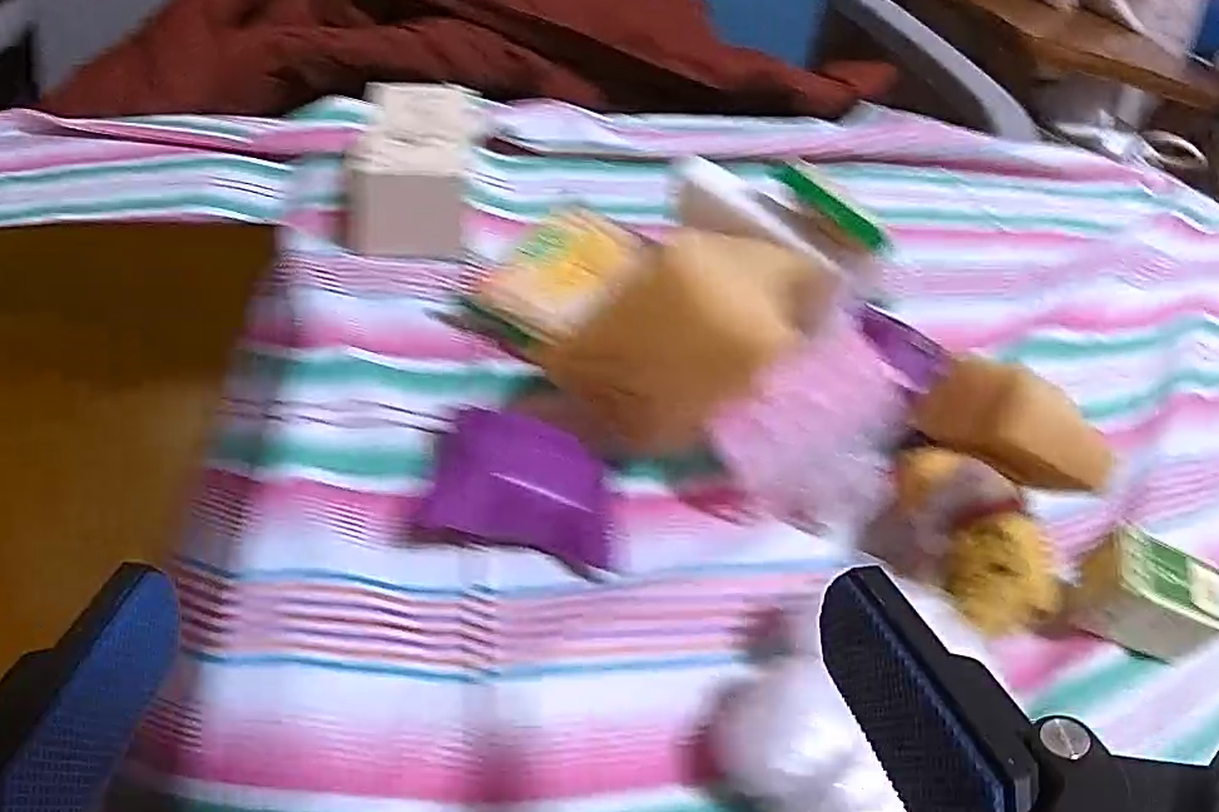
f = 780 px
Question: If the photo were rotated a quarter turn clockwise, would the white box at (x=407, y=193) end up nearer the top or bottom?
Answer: top

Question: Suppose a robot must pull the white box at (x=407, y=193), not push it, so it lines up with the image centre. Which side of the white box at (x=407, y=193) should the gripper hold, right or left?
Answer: right

